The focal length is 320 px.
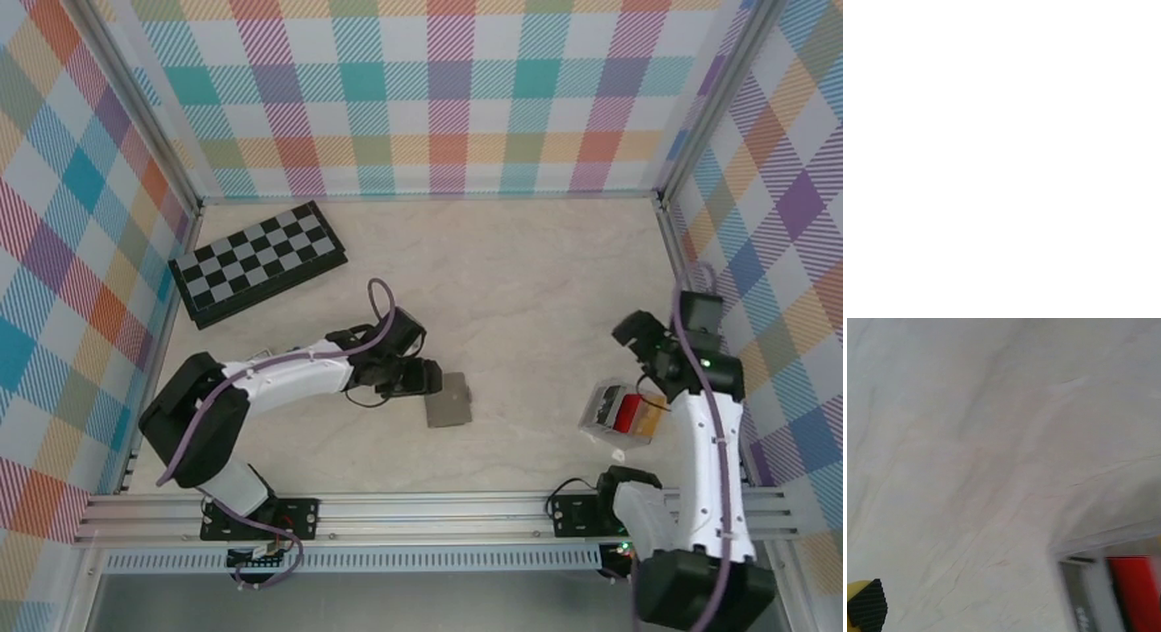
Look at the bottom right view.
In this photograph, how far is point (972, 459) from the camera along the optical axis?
0.293 m

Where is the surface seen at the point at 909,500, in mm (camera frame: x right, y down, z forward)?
(-94, 25, 319)

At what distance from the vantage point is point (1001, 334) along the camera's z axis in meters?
0.288

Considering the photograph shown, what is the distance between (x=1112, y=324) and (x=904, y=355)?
0.683 ft

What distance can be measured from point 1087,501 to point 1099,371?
106 millimetres

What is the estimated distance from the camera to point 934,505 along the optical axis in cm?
30.7

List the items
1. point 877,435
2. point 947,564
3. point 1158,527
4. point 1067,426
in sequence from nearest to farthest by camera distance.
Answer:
point 1158,527
point 1067,426
point 947,564
point 877,435

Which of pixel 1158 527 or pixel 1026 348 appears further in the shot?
pixel 1026 348

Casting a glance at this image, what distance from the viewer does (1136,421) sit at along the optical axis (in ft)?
0.779

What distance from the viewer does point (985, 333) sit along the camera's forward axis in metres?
0.295

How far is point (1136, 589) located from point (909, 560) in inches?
8.55

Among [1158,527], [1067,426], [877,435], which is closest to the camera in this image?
[1158,527]

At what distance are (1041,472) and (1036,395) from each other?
66 mm

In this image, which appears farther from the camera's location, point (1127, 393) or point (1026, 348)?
point (1026, 348)

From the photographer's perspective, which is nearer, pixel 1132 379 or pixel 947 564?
pixel 1132 379

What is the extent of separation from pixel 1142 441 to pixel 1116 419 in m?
0.027

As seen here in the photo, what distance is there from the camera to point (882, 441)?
33.8 cm

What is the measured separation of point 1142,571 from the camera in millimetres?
182

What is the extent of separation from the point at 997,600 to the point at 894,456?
17.6 cm

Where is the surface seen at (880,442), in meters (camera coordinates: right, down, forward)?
(-0.131, -0.034, 0.339)

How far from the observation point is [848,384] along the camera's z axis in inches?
14.25

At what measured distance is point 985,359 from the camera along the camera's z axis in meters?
0.293

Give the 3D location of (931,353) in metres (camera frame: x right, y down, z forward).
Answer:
(-0.072, -0.121, 0.318)
